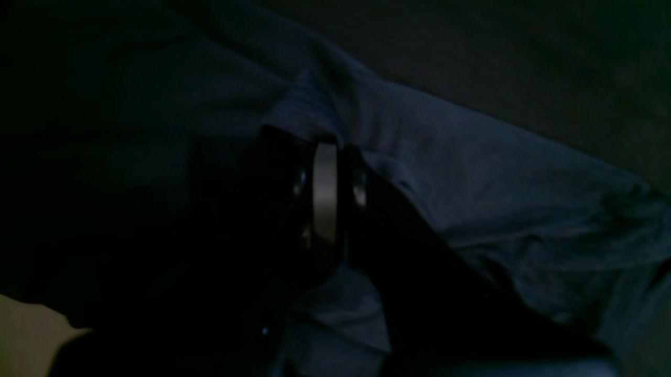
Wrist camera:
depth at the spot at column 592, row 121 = 162 mm
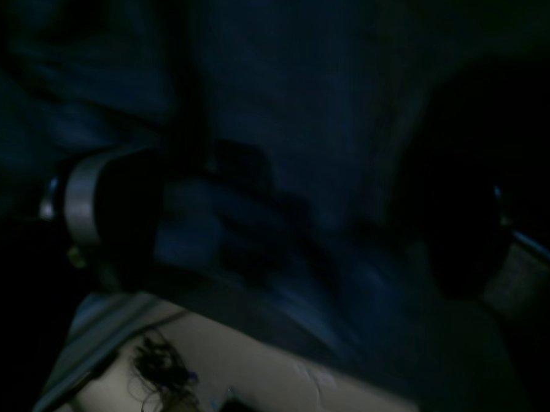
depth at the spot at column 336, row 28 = 96 mm
